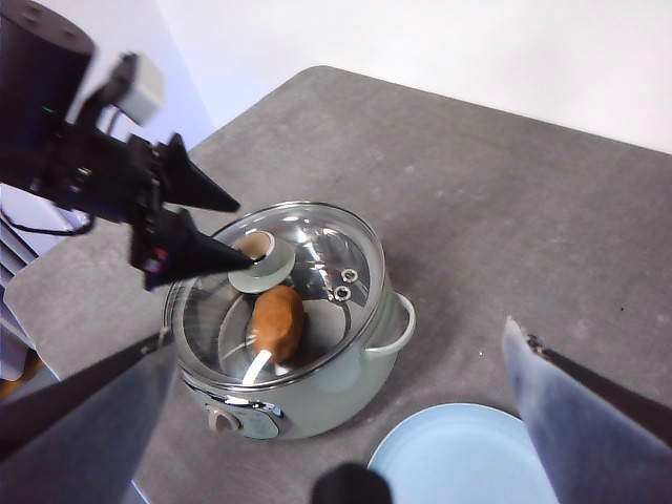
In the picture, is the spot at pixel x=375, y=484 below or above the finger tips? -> Below
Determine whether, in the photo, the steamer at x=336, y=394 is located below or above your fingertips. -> Below
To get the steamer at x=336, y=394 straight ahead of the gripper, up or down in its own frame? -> Down
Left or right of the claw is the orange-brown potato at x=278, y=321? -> Left
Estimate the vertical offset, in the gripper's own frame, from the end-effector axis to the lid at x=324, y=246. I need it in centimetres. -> Down by 12.8 cm
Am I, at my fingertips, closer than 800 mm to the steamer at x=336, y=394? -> Yep
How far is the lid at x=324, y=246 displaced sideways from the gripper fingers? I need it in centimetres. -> Left by 2.2 cm
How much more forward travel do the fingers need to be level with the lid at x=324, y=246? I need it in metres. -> ~0.414 m
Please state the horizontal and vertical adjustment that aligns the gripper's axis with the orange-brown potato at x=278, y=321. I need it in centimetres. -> Left by 6.9 cm, down by 17.9 cm
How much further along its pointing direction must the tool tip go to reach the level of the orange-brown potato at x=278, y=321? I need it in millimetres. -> ~325 mm
